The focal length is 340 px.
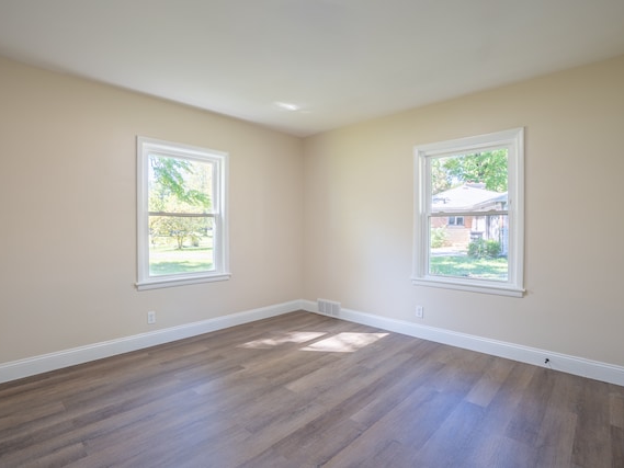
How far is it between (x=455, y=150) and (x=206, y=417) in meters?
3.46

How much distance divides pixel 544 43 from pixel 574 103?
75 centimetres

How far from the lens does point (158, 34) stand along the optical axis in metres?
2.39

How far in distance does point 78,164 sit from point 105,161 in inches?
9.4

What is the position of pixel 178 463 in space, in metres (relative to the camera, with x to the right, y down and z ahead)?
(-0.74, 1.26, 1.85)

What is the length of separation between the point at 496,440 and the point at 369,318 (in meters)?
2.36

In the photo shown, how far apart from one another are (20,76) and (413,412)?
161 inches

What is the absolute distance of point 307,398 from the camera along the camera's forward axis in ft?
8.41

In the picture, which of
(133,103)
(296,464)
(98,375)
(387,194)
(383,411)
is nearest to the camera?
(296,464)

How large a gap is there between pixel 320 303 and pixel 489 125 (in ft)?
10.1

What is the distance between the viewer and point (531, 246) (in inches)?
127

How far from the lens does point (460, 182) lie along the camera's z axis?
3760 millimetres

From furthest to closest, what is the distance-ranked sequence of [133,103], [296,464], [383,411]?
[133,103] > [383,411] > [296,464]

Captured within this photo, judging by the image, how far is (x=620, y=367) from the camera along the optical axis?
2.82m

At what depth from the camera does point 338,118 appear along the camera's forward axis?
4327 mm

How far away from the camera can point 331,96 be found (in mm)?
3591

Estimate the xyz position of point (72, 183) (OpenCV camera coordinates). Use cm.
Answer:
(-219, -46, 306)

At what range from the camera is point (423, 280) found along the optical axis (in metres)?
3.92

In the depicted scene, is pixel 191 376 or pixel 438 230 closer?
pixel 191 376

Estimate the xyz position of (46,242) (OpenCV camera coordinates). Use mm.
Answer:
(-2331, 77, 2926)

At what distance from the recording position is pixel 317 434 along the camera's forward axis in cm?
213

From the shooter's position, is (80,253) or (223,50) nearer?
(223,50)

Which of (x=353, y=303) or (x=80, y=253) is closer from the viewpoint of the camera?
(x=80, y=253)
